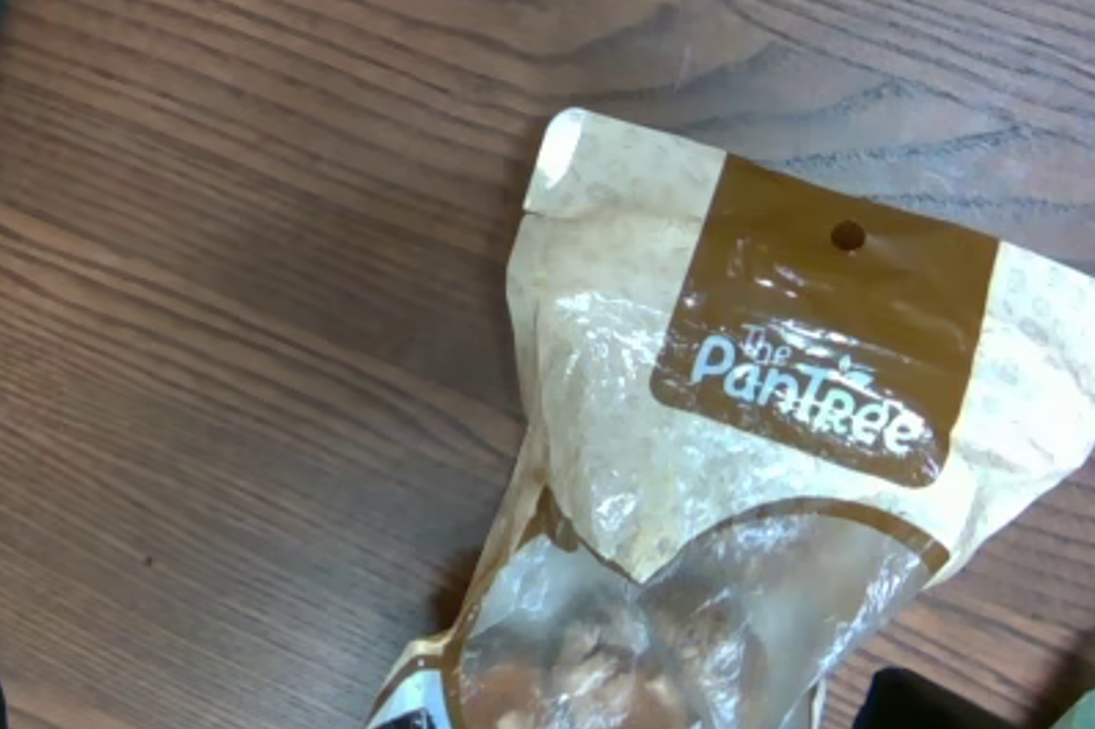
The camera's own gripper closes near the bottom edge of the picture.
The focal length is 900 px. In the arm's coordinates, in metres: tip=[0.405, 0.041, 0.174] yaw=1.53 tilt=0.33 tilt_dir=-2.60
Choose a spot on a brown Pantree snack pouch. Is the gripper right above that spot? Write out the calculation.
Brown Pantree snack pouch: pixel (821, 375)
Spot straight below the gripper: (523, 416)
Offset right in the image ≈ 0.071 m
Offset up in the image ≈ 0.018 m
Image right, in the arm's axes = (cos(yaw), sin(yaw)) = (cos(1.53), sin(1.53)) = (0.041, 0.999)
Image up, in the arm's axes = (-sin(yaw), cos(yaw)) = (-0.999, 0.041)
Move = offset right * image right + offset up * image up = 0.071 * (0.041, 0.999) + 0.018 * (-0.999, 0.041) = (-0.015, 0.072) m
Target = tip + move = (0.405, 0.041) + (-0.015, 0.072) = (0.390, 0.113) m
Length of the move = sqrt((-0.015)^2 + 0.072^2) = 0.074 m
Lined up (within 0.02 m)? 0.074 >= 0.02, so no
